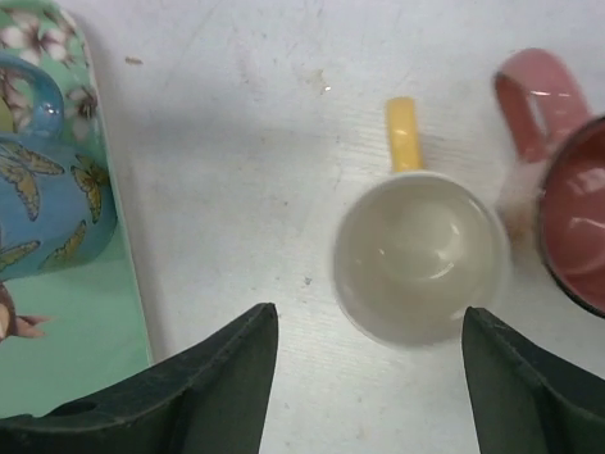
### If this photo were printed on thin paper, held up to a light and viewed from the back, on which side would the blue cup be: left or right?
right

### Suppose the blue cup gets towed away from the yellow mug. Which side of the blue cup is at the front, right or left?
left

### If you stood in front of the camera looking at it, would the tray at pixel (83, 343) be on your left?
no

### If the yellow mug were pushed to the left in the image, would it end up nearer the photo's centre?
yes

